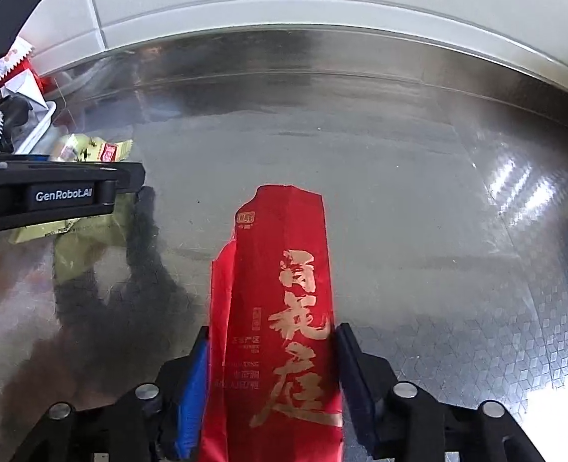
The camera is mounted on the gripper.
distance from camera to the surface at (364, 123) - 22.5 centimetres
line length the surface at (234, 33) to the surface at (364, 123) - 15.4 centimetres
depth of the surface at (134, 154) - 21.0 centimetres
